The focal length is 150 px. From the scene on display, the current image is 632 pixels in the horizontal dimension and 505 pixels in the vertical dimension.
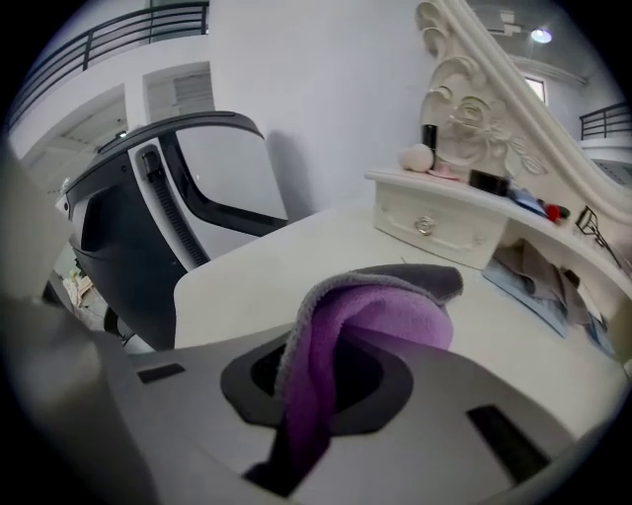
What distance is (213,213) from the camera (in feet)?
1.008

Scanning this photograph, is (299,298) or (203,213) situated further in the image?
(203,213)

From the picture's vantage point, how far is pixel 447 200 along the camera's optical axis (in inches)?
5.06

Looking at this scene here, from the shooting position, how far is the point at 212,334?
0.375 ft

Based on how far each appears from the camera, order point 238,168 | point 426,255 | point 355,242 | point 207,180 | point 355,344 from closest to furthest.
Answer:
point 355,344
point 426,255
point 355,242
point 207,180
point 238,168

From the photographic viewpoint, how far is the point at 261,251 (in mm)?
221

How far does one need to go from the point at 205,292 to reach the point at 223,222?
22.9 centimetres

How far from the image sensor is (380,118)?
0.246m

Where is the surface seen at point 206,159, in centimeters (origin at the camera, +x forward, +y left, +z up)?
(26.0, 25.3, 20.9)

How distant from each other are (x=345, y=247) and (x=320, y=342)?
0.143m

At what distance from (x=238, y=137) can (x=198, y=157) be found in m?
0.113

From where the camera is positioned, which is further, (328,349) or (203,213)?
(203,213)

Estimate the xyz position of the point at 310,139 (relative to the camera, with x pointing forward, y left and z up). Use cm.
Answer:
(42.0, 2.7, 36.4)

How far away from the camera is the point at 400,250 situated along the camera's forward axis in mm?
188

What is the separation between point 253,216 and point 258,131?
0.257 m

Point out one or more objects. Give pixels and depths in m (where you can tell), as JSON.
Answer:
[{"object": "bench", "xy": [248, 271], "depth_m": 0.185}, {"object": "cloth", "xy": [385, 317]}]

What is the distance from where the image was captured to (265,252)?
0.713 ft

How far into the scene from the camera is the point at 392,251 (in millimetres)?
188
